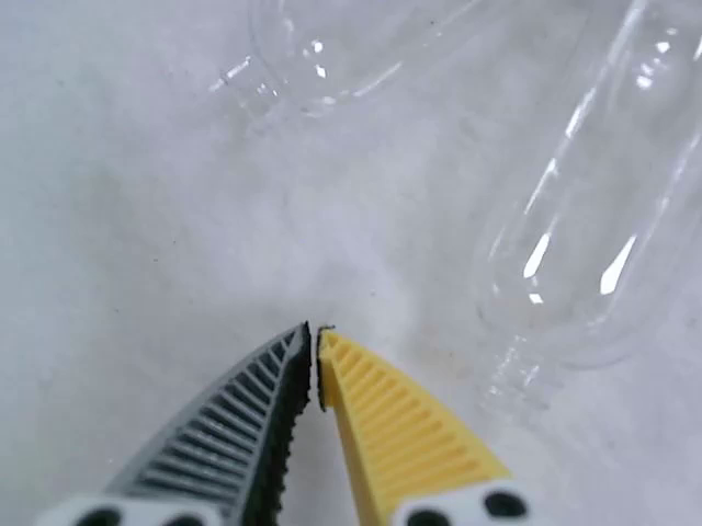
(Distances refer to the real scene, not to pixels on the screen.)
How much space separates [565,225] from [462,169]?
0.031 meters

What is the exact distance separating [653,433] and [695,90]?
3.39 inches

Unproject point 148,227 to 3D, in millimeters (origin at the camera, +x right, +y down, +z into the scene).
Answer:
(-66, -13, 162)

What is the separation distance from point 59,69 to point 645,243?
0.649 ft

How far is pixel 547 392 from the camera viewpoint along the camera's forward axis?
0.124 meters

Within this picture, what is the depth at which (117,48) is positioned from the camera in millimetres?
173

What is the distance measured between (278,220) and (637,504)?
0.118 m

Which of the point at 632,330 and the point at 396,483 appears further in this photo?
the point at 632,330

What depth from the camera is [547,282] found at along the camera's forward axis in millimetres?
127

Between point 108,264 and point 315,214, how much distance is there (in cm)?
7.3

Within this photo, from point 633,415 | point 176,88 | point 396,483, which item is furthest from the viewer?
point 176,88

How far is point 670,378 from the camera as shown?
0.118 meters

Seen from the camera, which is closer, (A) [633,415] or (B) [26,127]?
(A) [633,415]

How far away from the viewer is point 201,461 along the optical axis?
8.5cm

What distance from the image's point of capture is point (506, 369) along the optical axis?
0.128 metres

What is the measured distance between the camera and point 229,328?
15.0 centimetres

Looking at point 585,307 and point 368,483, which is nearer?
point 368,483

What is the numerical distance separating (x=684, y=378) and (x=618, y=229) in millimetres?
39

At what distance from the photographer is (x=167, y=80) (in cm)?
16.6

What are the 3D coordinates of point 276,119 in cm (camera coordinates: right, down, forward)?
(-2.3, -4.5, 15.3)

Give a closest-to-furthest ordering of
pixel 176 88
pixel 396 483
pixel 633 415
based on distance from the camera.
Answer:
pixel 396 483, pixel 633 415, pixel 176 88

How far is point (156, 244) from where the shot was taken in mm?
160

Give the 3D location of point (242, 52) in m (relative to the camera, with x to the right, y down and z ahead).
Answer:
(-0.035, -0.069, 0.159)
